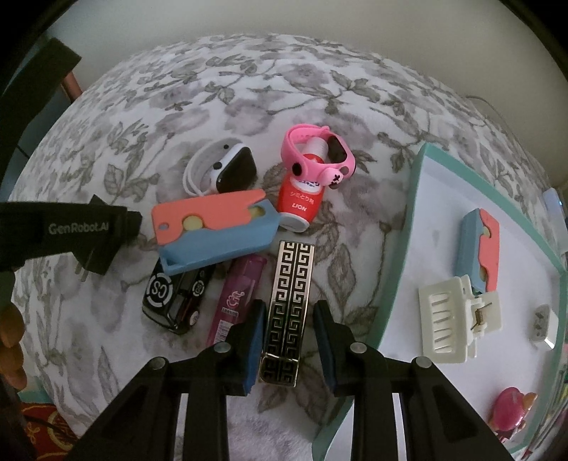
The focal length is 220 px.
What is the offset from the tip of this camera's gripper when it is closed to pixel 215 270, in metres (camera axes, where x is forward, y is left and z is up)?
(0.004, 0.047, 0.023)

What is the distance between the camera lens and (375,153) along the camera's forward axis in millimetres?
165

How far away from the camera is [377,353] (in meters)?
0.07

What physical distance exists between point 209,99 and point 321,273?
226mm

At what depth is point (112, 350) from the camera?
0.11 metres

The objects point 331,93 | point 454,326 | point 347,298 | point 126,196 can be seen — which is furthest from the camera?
point 331,93

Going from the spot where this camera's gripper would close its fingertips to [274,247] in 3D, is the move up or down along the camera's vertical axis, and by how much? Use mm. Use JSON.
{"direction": "up", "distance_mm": 38}

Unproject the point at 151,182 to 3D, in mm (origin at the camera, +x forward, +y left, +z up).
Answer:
(158, 119, 59)

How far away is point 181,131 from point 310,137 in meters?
0.13

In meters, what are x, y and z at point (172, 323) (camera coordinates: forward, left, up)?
(0.104, 0.064, -0.041)

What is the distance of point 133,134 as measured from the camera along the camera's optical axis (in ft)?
0.60

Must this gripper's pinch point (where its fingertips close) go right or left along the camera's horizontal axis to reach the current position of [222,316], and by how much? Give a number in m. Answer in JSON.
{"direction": "left", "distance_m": 0.038}

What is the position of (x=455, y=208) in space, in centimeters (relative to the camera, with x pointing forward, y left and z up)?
(14.6, -14.4, 3.6)

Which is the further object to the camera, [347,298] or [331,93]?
[331,93]

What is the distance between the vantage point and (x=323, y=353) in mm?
86

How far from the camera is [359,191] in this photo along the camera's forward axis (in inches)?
6.00

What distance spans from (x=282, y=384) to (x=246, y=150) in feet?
0.47

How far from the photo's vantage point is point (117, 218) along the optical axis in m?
0.12

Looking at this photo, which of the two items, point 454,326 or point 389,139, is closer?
point 454,326

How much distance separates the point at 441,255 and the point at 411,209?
0.165 ft

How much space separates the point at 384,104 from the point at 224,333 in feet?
0.88

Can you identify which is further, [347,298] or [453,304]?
[347,298]

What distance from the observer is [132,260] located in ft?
0.44

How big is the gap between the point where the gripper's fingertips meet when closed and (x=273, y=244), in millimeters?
42

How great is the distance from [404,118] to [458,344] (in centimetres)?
22.2

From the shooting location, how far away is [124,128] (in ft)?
0.62

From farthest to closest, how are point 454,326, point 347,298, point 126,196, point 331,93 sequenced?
point 331,93 → point 126,196 → point 347,298 → point 454,326
